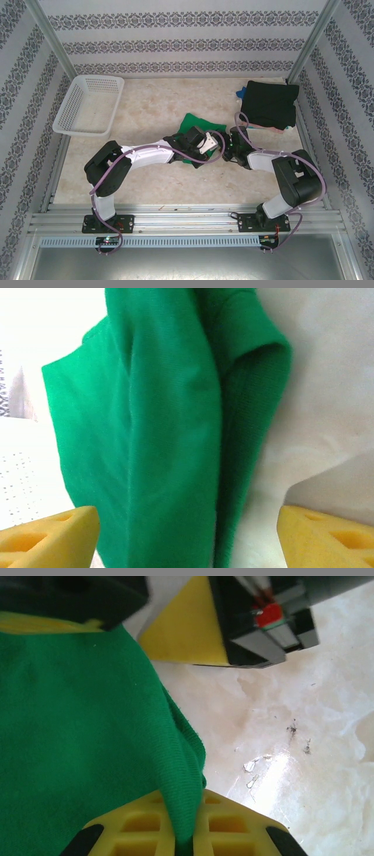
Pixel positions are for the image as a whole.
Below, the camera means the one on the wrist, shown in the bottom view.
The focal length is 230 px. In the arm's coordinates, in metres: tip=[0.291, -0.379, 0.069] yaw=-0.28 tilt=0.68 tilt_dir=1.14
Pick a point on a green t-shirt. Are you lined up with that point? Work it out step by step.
Green t-shirt: pixel (87, 727)
Where the gripper would land, going straight down: (174, 790)
Gap right in the image ≈ -0.053 m
Gap up in the image ≈ 0.037 m
Image right, in the arm's axes = (cos(yaw), sin(yaw)) = (cos(-0.28), sin(-0.28)) = (0.961, -0.276)
Image up, in the arm's axes = (-sin(yaw), cos(yaw)) = (0.276, 0.961)
Move = gap right × image right + gap up × image up = -0.053 × (0.961, -0.276) + 0.037 × (0.276, 0.961) = (-0.041, 0.050) m
Goal = tip + move = (0.291, -0.379) + (-0.041, 0.050) = (0.250, -0.329) m
Length of the move = √((-0.041)² + 0.050²) = 0.065 m
Lined up (within 0.02 m)? 0.065 ≥ 0.02, so no
